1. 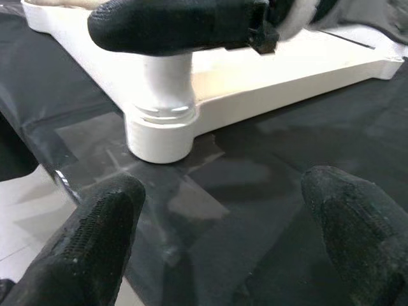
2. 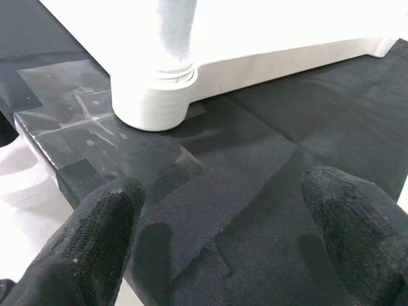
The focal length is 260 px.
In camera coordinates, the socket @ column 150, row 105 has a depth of 6 inches.
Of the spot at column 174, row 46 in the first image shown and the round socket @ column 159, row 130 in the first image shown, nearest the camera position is the spot at column 174, row 46 in the first image shown.
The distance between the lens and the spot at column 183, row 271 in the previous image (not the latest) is 6 inches.
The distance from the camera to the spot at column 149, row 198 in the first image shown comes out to 7 inches.
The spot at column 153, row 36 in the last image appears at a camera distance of 5 inches.
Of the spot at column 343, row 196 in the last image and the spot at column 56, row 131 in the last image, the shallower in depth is the spot at column 343, row 196 in the last image.
